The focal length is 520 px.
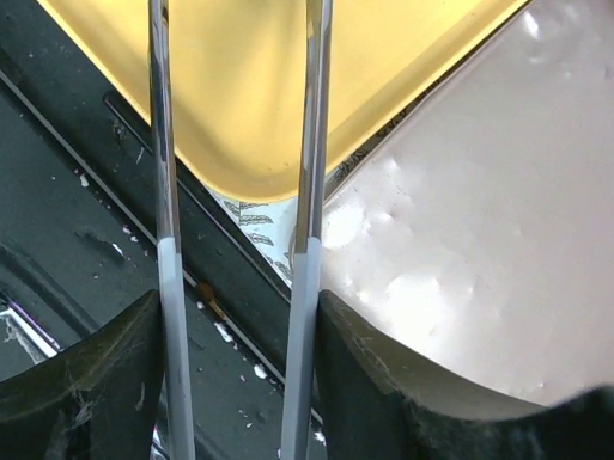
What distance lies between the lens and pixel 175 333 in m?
0.132

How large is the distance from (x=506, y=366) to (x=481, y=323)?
26 millimetres

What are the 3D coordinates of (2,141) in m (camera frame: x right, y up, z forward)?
(-0.122, 0.036, 0.195)

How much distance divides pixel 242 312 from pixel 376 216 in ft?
0.236

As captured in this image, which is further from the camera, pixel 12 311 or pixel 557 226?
pixel 557 226

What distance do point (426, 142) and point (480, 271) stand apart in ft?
0.207

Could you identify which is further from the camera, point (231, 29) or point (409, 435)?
point (231, 29)

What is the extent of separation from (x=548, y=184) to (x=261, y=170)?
125mm

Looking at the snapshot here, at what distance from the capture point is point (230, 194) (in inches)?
7.94

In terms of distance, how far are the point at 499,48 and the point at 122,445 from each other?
0.681ft

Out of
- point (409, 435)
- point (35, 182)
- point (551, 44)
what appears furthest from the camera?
point (551, 44)

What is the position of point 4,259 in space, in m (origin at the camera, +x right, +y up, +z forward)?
(-0.127, -0.012, 0.202)

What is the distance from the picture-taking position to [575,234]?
0.245 metres

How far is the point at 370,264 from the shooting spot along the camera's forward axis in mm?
231

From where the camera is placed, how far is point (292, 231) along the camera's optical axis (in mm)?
222

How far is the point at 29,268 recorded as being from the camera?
0.205 m

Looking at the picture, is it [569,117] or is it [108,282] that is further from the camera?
[569,117]

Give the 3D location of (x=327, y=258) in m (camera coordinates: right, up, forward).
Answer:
(0.008, -0.012, 0.228)

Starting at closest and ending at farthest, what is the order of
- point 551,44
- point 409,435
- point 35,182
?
point 409,435, point 35,182, point 551,44

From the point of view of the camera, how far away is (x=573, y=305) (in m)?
0.251

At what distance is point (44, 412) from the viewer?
60mm

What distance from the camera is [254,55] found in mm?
205

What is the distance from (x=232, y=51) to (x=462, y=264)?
135mm
